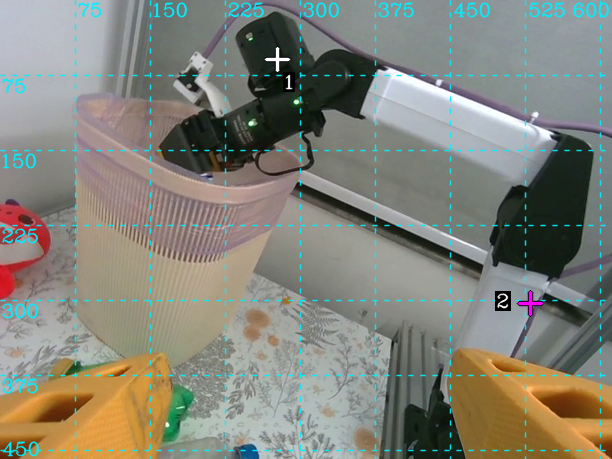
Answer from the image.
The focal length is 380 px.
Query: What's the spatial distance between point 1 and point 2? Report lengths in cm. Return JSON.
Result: {"answer_cm": 36.7}
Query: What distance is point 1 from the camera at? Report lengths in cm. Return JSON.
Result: {"answer_cm": 39.9}
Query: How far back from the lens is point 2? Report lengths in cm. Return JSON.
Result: {"answer_cm": 38.6}
